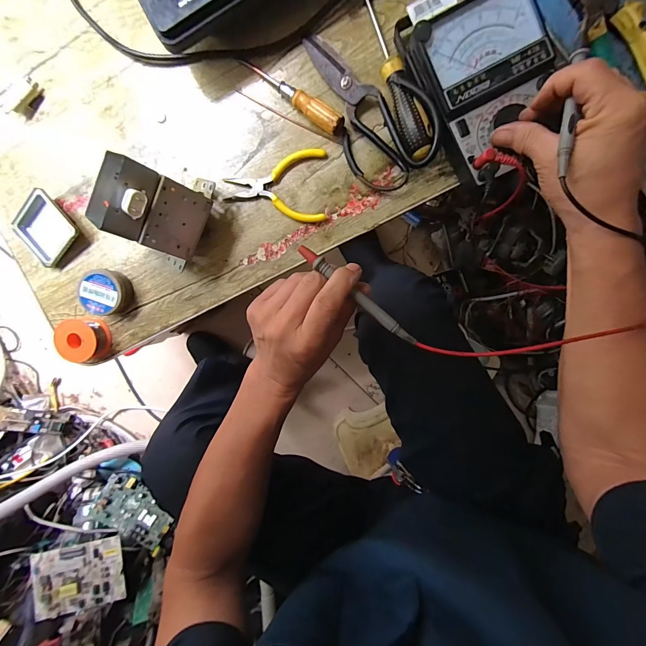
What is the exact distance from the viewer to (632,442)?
11.18 inches

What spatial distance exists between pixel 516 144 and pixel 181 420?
1.626 feet

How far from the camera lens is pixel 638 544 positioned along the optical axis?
0.755 ft

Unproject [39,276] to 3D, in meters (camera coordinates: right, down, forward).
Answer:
(-0.371, -0.061, 0.421)

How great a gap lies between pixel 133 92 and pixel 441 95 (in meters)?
0.352

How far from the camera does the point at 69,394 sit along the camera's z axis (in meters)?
0.946

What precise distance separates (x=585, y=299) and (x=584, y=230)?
0.203 ft

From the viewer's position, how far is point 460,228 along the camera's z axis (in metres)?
0.766

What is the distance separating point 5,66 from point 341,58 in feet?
1.304

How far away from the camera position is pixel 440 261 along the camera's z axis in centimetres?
82.9

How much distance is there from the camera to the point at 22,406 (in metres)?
0.911

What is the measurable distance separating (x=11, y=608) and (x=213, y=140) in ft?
4.022

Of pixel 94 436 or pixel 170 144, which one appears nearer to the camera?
pixel 170 144

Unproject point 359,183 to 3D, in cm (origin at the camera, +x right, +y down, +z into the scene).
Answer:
(4.2, -16.2, 37.3)

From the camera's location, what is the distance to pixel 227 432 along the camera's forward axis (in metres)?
0.340

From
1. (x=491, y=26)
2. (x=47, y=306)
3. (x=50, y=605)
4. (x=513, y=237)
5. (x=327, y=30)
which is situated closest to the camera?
(x=491, y=26)

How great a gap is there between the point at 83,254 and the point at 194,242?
0.582 ft

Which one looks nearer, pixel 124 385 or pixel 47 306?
pixel 47 306

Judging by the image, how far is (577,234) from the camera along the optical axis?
0.952 ft

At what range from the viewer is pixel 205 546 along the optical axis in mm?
324

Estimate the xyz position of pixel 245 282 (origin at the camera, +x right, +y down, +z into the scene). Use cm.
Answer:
(-9.6, -5.1, 39.8)

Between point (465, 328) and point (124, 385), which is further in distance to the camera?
point (124, 385)

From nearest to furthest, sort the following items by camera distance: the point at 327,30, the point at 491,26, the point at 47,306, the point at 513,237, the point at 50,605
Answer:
the point at 491,26, the point at 327,30, the point at 47,306, the point at 513,237, the point at 50,605
